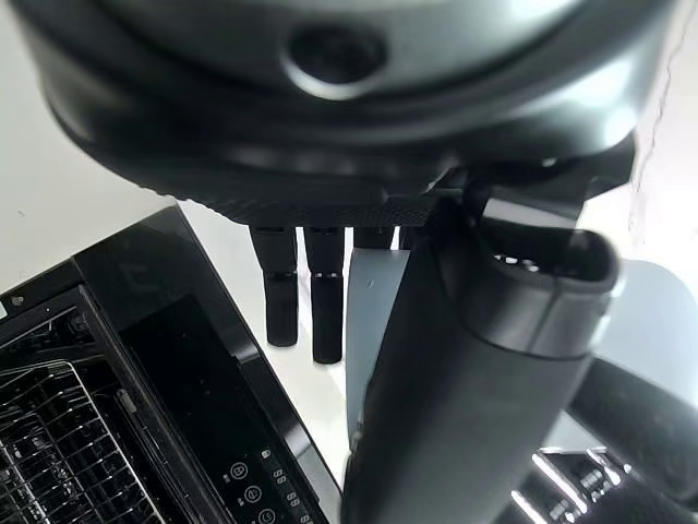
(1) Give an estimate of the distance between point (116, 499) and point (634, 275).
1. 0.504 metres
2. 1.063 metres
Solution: 1. 0.504 metres
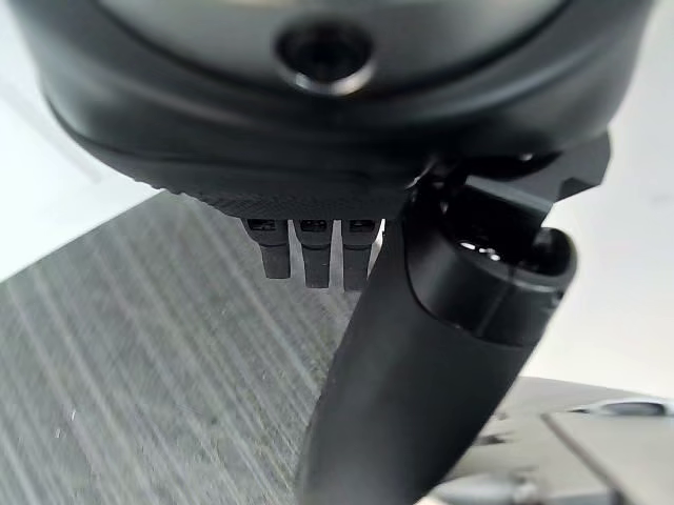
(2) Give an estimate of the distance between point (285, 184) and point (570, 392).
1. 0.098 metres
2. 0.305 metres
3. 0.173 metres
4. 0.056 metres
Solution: 3. 0.173 metres
